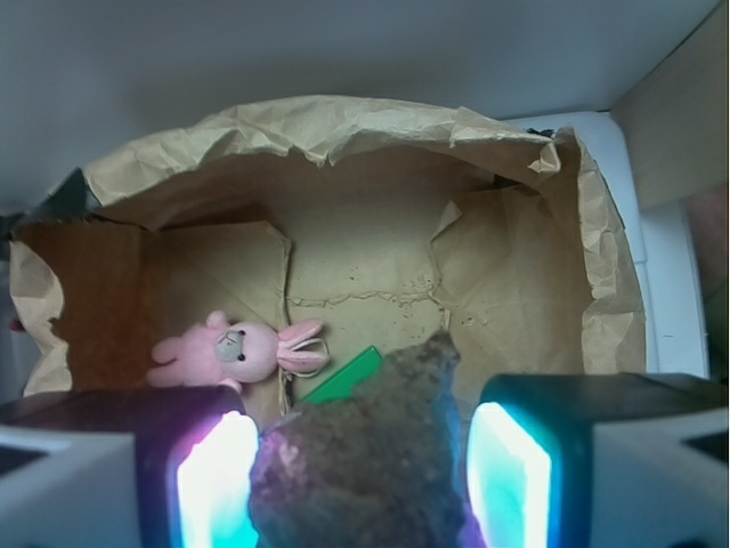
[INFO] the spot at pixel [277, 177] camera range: 9.9 inches
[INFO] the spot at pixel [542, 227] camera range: 9.3 inches
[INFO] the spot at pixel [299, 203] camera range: 10.6 inches
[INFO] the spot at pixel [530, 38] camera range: 7.2 inches
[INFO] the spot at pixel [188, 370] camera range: 9.2 inches
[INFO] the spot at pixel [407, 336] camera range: 10.0 inches
